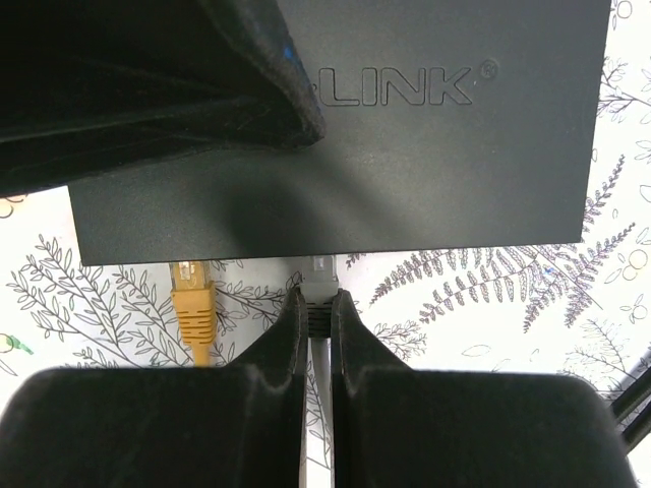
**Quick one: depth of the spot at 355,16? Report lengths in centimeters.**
Approx. 10.4 centimetres.

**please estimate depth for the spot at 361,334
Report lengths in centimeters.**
Approx. 9.9 centimetres.

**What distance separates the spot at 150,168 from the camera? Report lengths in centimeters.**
Approx. 11.2 centimetres.

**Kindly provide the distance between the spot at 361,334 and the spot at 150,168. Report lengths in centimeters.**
Approx. 7.4 centimetres.

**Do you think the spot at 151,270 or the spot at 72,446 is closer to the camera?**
The spot at 72,446.

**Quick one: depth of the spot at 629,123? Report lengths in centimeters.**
Approx. 14.9 centimetres.

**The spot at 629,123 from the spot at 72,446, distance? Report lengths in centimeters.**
Approx. 18.9 centimetres.

